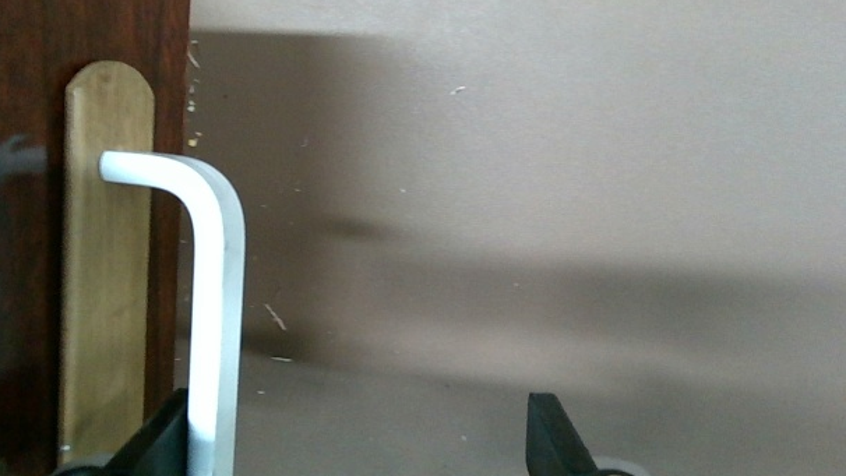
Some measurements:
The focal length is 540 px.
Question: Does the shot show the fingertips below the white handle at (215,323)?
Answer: Yes.

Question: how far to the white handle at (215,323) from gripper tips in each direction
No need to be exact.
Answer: You'd move 3 cm left, 4 cm up and 3 cm back.

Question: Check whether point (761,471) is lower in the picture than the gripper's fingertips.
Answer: Yes.

